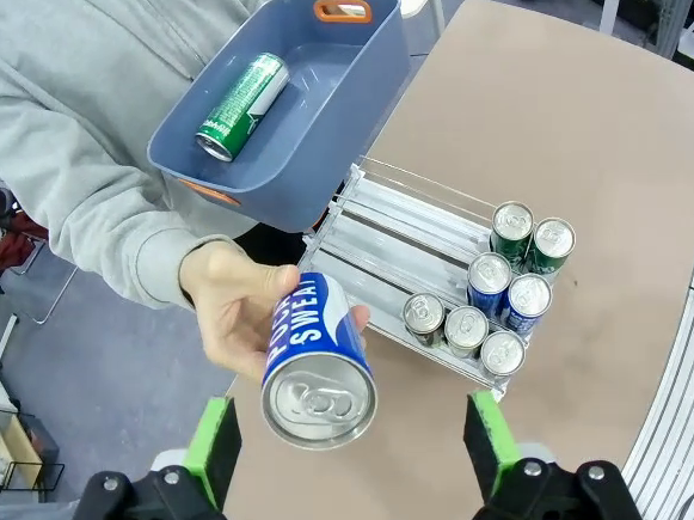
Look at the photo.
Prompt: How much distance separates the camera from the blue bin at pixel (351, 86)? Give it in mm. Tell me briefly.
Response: The blue bin at pixel (351, 86) sits about 378 millimeters away.

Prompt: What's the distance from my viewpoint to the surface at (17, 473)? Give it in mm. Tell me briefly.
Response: Its depth is about 1466 millimeters.

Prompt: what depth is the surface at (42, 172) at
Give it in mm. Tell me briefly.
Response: Close to 396 millimeters.

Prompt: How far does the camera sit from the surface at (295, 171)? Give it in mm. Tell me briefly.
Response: Its depth is about 359 millimeters.

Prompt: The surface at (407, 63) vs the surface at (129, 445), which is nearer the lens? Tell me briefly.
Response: Should be the surface at (407, 63).

